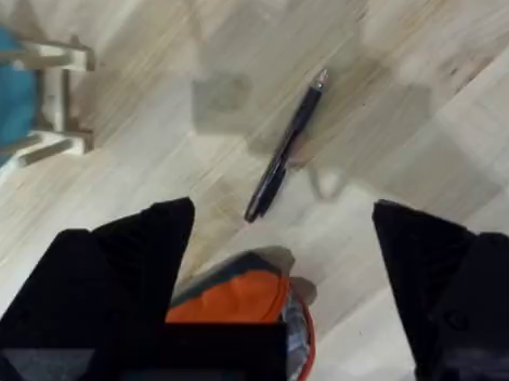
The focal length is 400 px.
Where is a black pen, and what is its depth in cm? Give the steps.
Pixel: (274, 174)
Opposite edges: (250, 222), (327, 70)
Span in pixels = sqrt((327 - 250)^2 + (222 - 70)^2) = 170 px
Real span: about 14.4 cm
Distance from the camera = focal length * real span / span in pixels = 400 * 14.4 / 170 = 33.9 cm
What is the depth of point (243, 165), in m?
0.339
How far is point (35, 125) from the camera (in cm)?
32.3
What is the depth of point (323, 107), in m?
0.320
